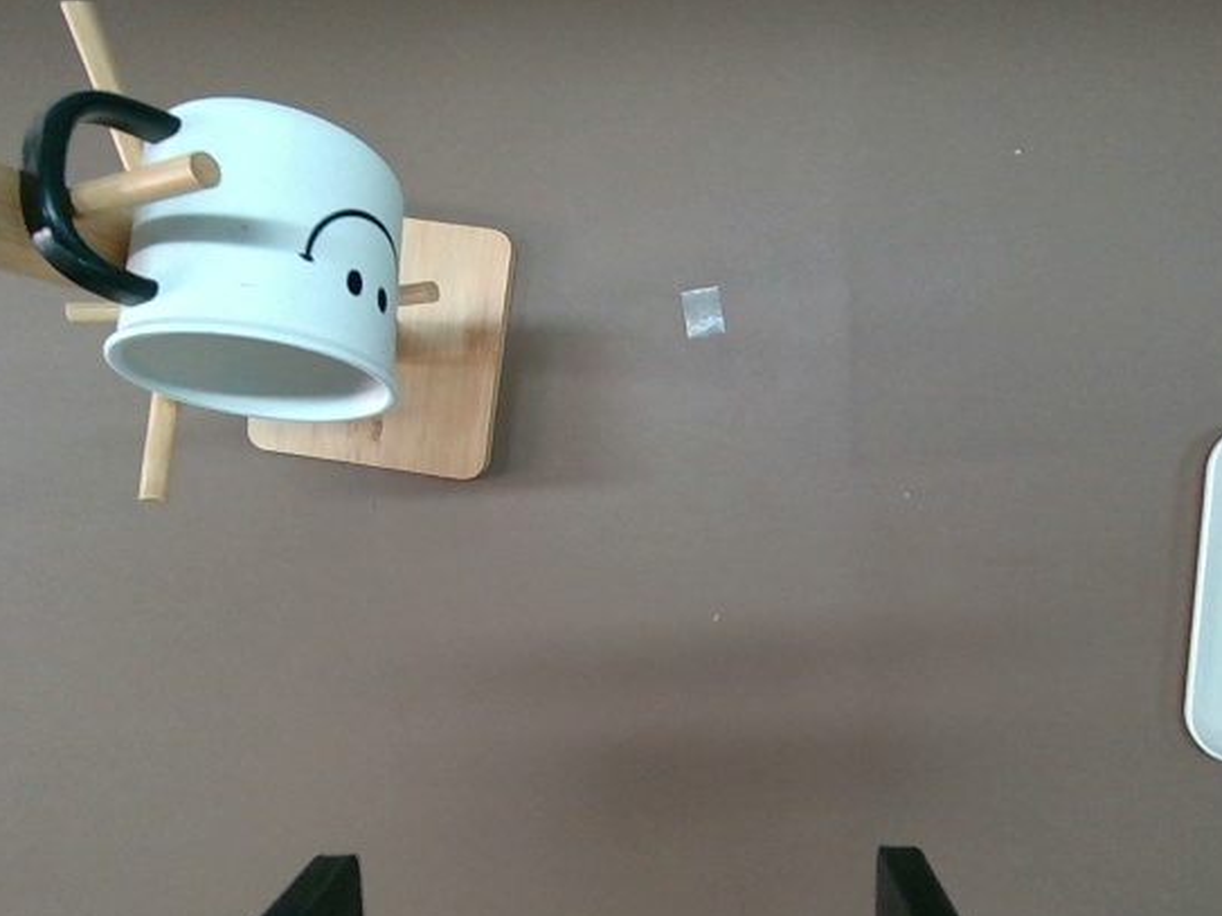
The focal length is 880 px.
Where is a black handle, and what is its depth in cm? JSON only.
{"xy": [46, 194], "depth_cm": 24.6}
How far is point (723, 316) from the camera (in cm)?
55.5
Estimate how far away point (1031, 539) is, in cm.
55.5
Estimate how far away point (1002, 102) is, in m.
0.532
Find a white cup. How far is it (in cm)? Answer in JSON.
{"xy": [255, 289], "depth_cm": 27.3}
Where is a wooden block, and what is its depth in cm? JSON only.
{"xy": [435, 430], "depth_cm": 56.4}
